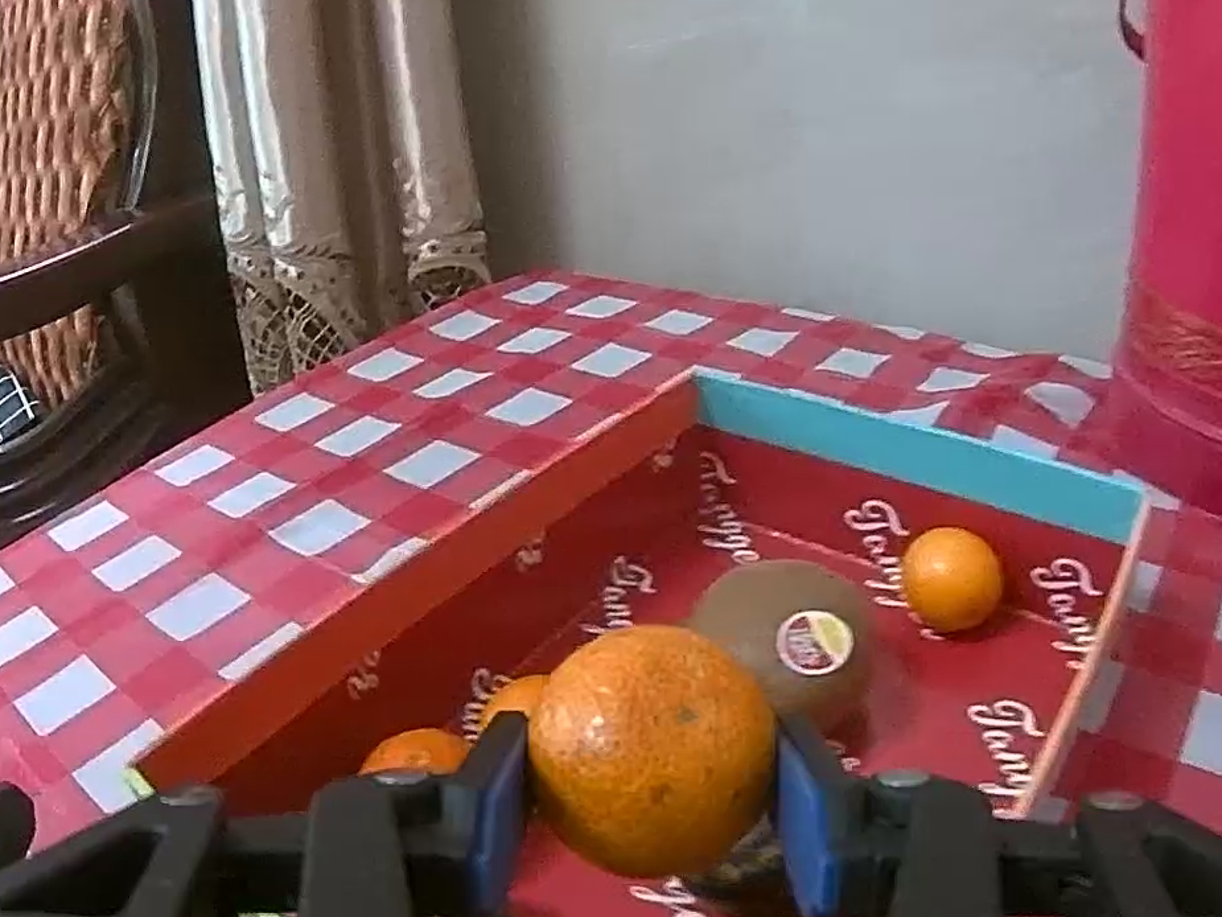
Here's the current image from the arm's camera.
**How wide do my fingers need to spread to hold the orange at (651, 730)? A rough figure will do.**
3 centimeters

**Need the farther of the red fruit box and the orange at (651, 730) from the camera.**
the red fruit box

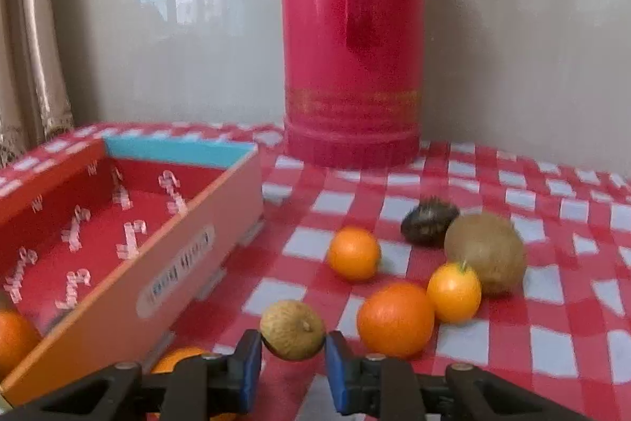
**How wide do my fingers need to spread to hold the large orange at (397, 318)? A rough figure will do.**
4 centimeters

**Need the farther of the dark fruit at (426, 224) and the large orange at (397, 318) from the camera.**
the dark fruit

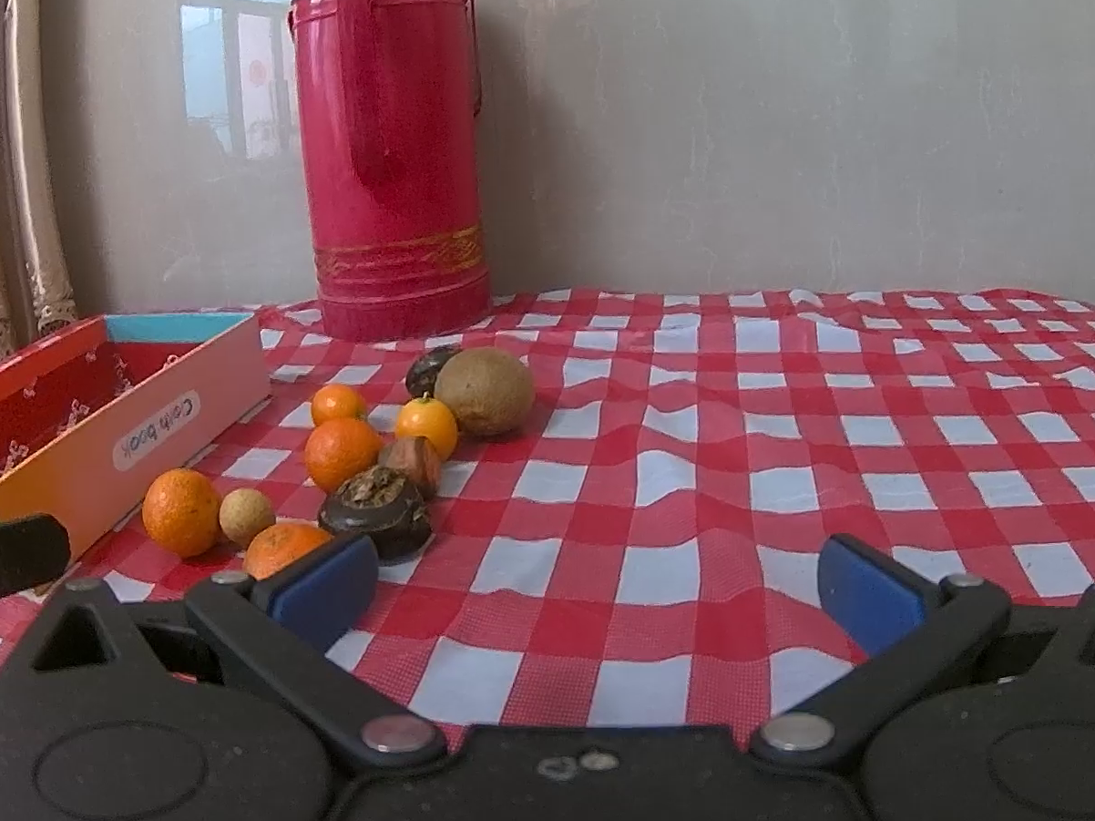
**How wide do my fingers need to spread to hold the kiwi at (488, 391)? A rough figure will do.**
5 centimeters

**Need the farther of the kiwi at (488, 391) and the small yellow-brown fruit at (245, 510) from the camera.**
the kiwi

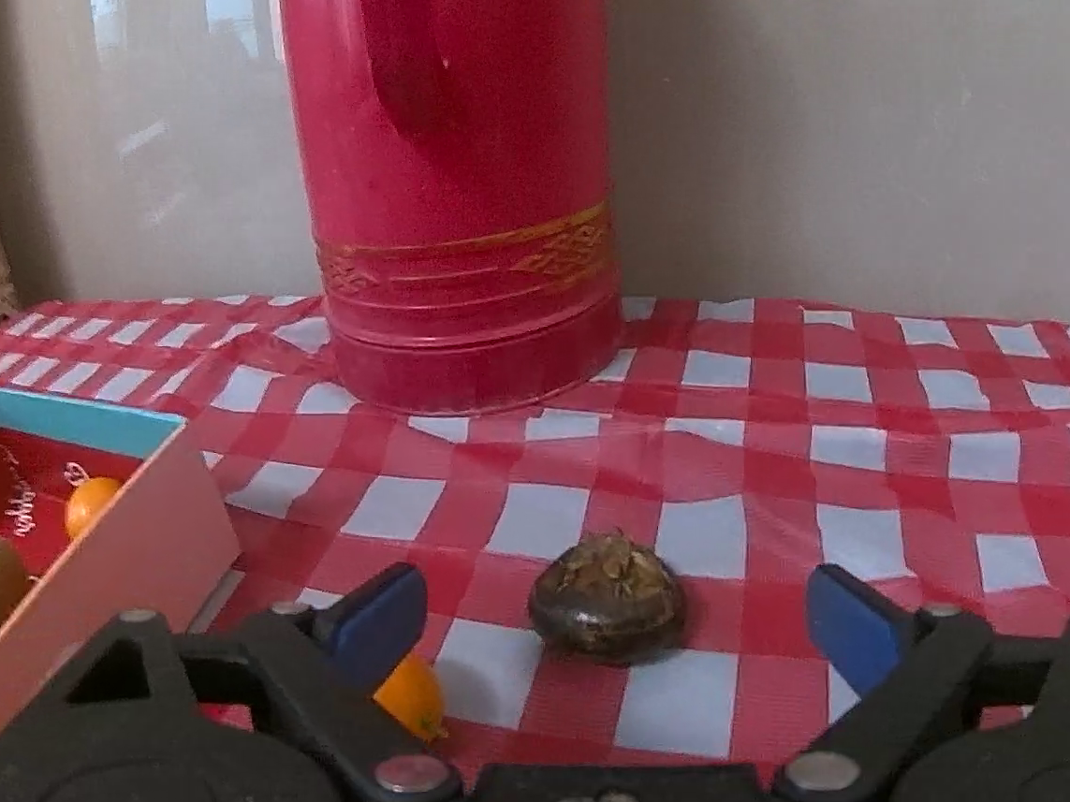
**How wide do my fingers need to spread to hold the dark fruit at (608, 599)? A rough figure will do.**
4 centimeters

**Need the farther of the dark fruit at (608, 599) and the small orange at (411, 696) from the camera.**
the dark fruit

